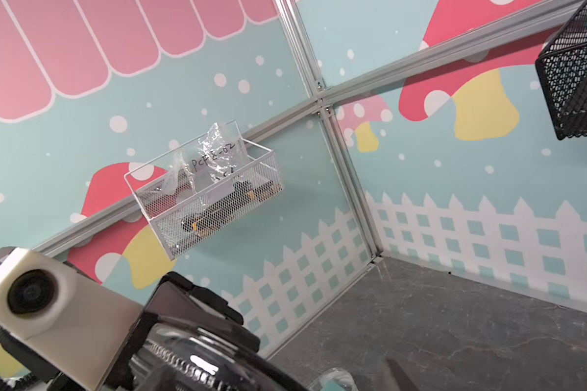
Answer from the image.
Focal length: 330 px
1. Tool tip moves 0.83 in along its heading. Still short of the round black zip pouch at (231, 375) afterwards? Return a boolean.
False
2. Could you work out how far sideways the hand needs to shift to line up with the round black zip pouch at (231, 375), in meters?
Left by 0.013 m
